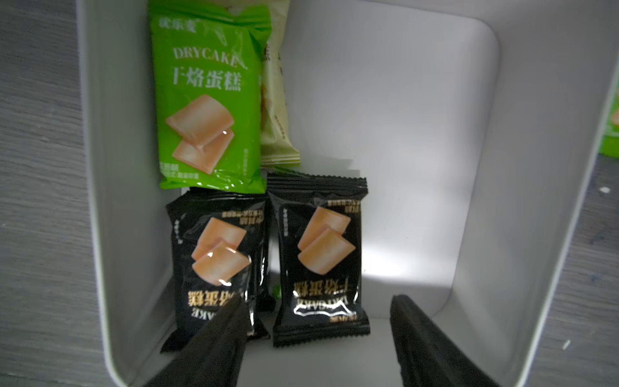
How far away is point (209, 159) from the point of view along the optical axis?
0.100 m

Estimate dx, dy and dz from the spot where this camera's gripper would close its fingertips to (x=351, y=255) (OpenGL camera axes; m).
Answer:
(0.020, 0.018, -0.017)

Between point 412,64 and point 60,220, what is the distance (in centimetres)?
23.1

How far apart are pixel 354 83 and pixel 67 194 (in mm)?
183

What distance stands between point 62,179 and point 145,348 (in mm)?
107

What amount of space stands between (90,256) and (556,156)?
259 millimetres

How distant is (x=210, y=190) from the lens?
0.351 feet

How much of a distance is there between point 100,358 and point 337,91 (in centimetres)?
23.1

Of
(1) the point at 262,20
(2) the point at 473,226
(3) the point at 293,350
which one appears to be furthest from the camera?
(2) the point at 473,226

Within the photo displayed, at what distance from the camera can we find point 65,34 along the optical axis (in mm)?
115

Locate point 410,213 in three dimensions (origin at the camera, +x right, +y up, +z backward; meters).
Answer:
(0.064, -0.016, -0.142)

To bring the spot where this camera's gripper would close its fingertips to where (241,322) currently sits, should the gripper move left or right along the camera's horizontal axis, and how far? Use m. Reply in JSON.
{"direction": "left", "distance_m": 0.032}

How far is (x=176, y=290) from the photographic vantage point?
0.106 m

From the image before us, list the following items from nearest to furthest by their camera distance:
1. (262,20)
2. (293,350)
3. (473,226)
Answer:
(262,20) < (293,350) < (473,226)

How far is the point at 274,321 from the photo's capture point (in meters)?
0.120

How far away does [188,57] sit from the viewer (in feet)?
0.300

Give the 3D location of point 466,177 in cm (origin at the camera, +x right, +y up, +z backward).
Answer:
(10.0, 0.6, -14.1)

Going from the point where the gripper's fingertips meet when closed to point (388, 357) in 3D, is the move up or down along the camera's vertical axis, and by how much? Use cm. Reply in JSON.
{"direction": "down", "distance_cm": 4.0}

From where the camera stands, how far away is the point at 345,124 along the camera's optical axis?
130 millimetres

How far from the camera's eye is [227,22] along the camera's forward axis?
0.090 m

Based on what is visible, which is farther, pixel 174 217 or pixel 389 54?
pixel 389 54

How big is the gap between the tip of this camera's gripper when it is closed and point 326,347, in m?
0.044

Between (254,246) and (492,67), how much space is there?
0.169m

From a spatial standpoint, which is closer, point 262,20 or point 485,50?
point 262,20

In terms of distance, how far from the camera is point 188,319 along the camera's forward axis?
107mm

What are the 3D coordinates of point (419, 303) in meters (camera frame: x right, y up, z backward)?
(0.077, -0.077, -0.154)

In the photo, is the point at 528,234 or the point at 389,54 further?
the point at 389,54
